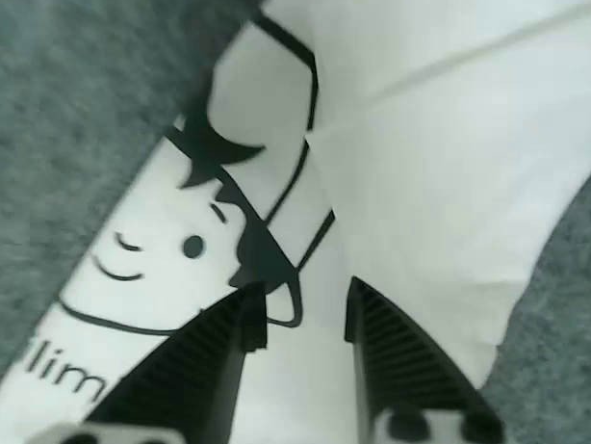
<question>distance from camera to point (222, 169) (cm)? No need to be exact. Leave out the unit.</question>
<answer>17</answer>
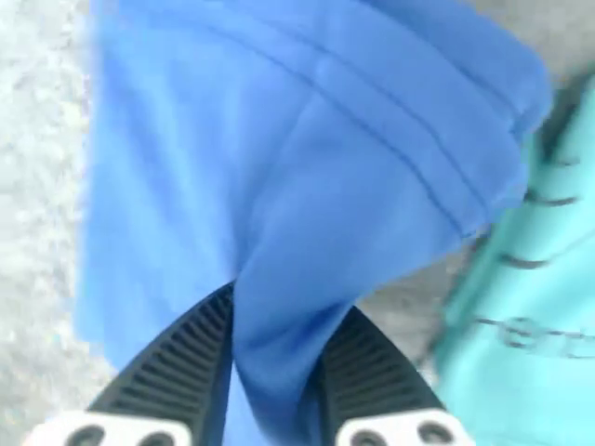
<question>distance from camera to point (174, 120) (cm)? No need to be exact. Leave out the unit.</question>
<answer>15</answer>
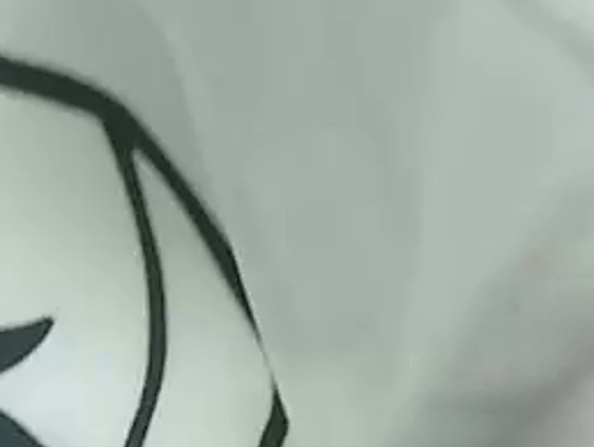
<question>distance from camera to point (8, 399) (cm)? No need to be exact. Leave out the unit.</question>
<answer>16</answer>
